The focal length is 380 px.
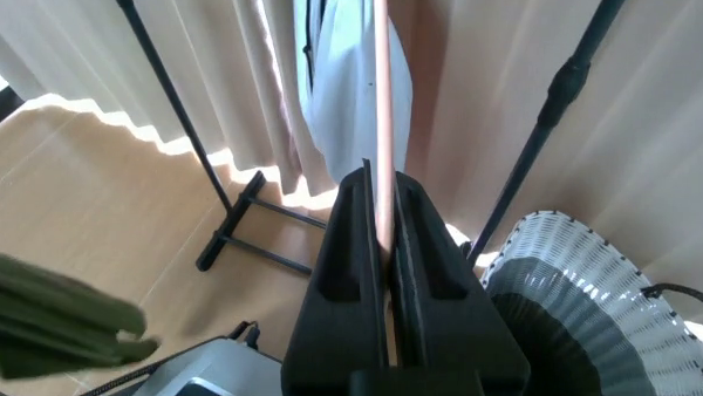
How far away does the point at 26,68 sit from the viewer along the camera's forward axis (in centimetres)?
128.0

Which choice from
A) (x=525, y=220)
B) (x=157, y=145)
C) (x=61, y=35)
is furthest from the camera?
(x=157, y=145)

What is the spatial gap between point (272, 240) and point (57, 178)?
88.2 centimetres

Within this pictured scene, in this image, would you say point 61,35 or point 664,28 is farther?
point 61,35

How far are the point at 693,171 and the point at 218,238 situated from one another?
1.177m

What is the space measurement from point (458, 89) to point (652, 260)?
0.681 m

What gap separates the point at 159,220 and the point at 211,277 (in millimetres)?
296

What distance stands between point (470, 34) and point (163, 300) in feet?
3.585

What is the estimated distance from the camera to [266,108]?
3.182ft

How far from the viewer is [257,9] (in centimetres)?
75.5

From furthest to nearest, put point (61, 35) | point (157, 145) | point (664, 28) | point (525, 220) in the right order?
point (157, 145) > point (61, 35) > point (525, 220) > point (664, 28)

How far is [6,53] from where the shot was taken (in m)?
1.228

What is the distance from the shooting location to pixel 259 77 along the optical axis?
2.893 feet

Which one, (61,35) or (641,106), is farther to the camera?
(61,35)

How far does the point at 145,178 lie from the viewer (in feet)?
4.468

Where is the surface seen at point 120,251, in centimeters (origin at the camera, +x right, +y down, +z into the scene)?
(-75.9, 17.5, 123.0)

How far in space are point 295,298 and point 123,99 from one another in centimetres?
86.7

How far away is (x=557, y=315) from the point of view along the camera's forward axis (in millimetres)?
805

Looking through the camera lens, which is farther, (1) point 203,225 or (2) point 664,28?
(1) point 203,225

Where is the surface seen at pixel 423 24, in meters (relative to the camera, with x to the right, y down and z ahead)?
(0.121, -0.292, 0.634)

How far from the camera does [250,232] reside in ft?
4.014

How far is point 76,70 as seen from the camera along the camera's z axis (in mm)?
1185

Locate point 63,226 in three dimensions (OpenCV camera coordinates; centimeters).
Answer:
(-99.2, 9.9, 128.9)
